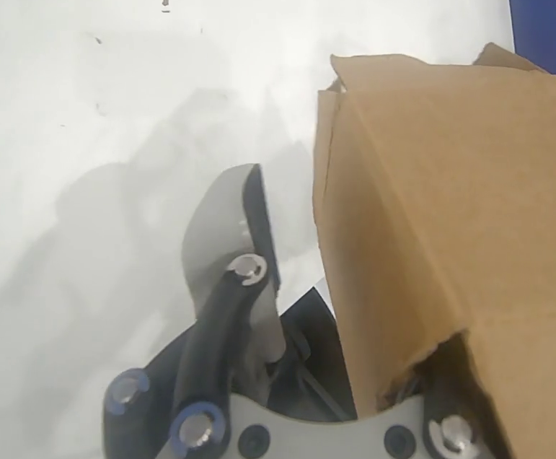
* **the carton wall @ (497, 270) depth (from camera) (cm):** 6.4
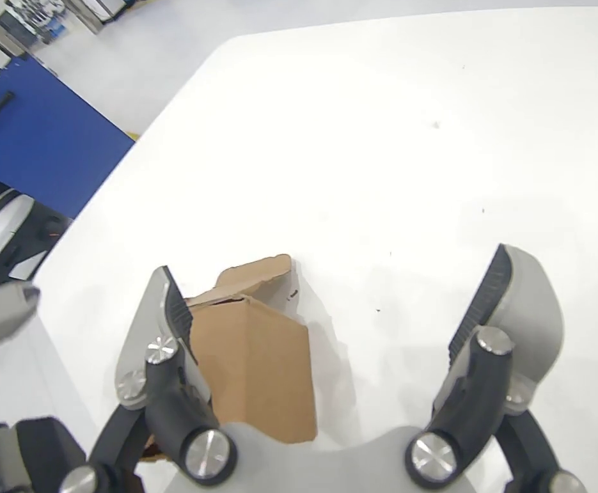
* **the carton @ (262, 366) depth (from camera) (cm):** 17.3
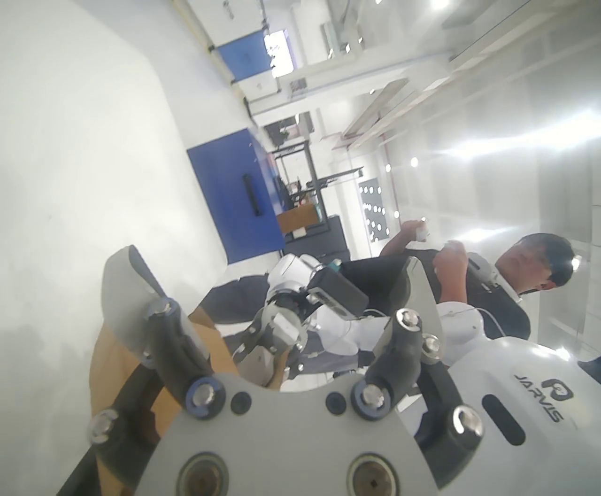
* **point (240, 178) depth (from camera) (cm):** 71.5
